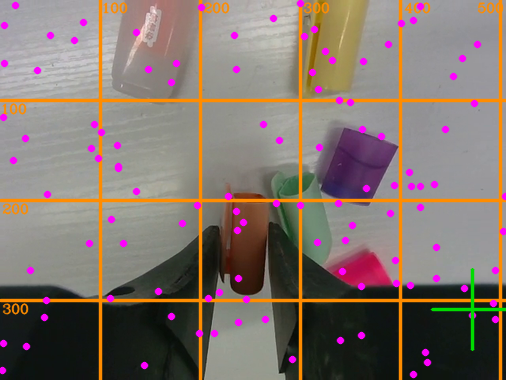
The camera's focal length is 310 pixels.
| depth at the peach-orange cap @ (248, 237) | 5 inches |
